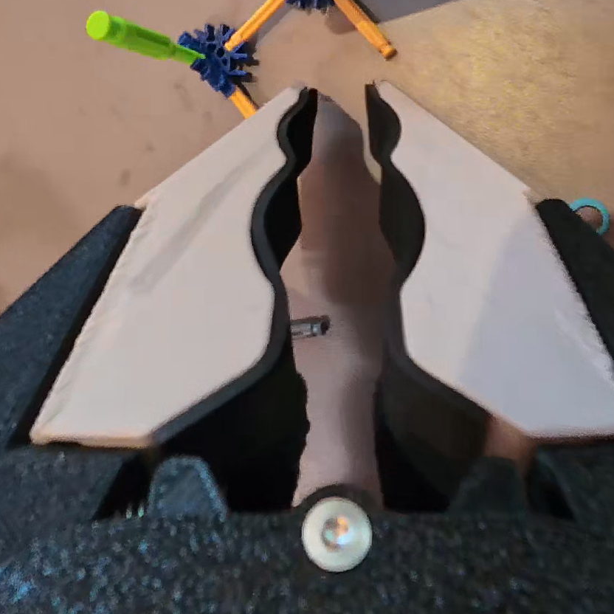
How far into the scene is the spot at (478,201), counting from the camera? Report lengths in m. Tell me briefly.
Answer:
0.093 m from the camera.
How far apart are the spot at (511,331) and the yellow rod at (254,21) in real space, point to point? Report lengths in m. Tell me briefly.
Answer:
Just about 0.111 m.
Can you tell if the yellow rod at (254,21) is more than 0.33 m away from the camera?
Answer:
No.
What's the camera's distance to the spot at (340,178)? Report lengths in m. Tell me briefly.
Answer:
Approximately 0.151 m.
